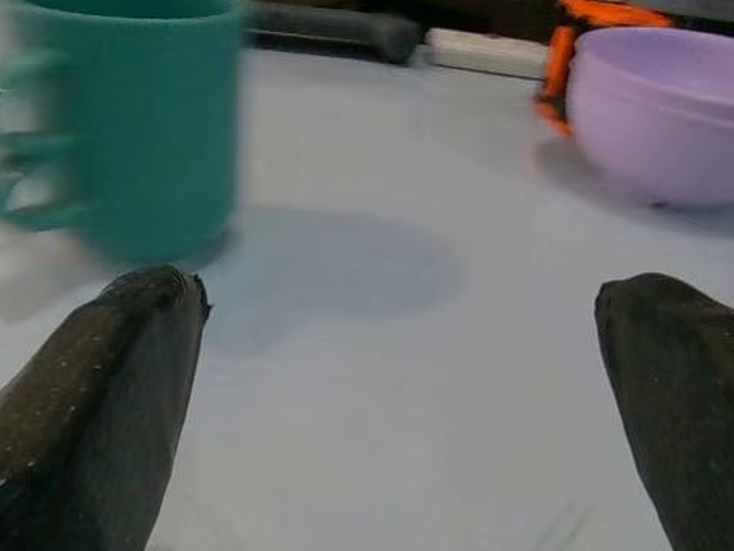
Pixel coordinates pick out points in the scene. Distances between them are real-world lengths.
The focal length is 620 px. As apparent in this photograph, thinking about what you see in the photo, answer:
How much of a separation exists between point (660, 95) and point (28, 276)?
1.098 ft

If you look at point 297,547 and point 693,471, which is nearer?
point 693,471

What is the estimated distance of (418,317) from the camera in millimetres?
269

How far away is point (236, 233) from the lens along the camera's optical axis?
30.6 cm

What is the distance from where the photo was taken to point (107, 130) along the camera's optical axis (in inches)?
8.90

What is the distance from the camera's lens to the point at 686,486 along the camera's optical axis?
2.95 inches

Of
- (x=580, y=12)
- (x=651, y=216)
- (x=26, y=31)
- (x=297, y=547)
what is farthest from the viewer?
(x=580, y=12)

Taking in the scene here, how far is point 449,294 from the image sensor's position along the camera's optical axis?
11.27 inches

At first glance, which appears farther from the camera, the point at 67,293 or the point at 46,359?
the point at 67,293

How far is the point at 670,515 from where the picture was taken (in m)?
0.08

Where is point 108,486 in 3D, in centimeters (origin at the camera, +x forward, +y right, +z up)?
(6.6, -2.8, -2.3)

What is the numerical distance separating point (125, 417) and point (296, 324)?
0.606 feet

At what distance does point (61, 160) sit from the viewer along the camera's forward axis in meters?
0.23

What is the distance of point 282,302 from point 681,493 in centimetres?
20.5

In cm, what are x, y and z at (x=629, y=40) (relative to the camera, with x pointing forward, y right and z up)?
(42.7, 18.4, 16.5)

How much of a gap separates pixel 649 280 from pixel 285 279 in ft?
0.67

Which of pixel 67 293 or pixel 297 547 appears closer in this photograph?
pixel 297 547

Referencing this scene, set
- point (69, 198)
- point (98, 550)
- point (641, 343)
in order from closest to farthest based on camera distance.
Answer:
1. point (98, 550)
2. point (641, 343)
3. point (69, 198)

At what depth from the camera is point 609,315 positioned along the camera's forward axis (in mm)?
99

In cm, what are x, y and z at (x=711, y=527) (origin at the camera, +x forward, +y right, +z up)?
(7.0, 4.0, -2.9)

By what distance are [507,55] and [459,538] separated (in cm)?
53.6

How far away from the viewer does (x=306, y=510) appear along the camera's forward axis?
0.595 ft

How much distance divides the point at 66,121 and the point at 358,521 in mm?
173
